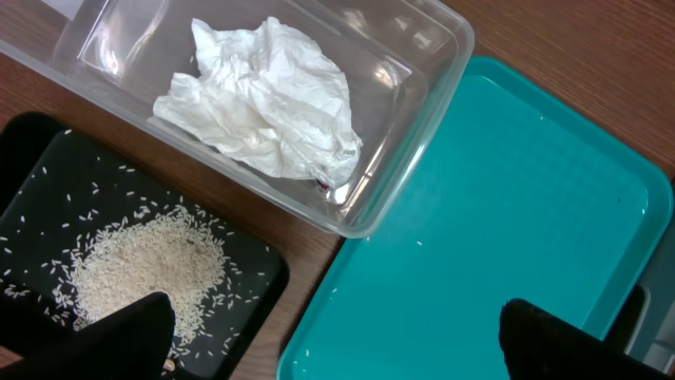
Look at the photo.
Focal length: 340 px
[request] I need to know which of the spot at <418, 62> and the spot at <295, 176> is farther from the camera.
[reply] The spot at <418, 62>
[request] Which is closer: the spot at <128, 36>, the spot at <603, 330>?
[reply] The spot at <128, 36>
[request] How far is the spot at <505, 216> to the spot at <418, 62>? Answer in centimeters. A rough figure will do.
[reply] 19 centimetres
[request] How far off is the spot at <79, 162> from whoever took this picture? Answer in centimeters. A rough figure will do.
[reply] 32 centimetres
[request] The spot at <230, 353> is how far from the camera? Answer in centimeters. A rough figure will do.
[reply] 34 centimetres
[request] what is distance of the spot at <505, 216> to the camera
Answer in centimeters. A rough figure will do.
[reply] 37 centimetres
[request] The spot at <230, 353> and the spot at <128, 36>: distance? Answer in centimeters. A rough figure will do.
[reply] 32 centimetres
